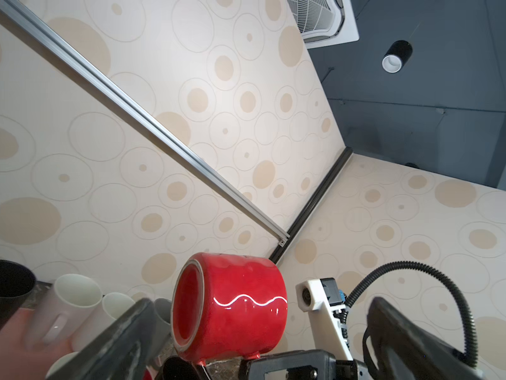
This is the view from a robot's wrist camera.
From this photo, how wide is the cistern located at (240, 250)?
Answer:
I can't find the cistern in this picture.
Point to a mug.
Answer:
(238, 306)
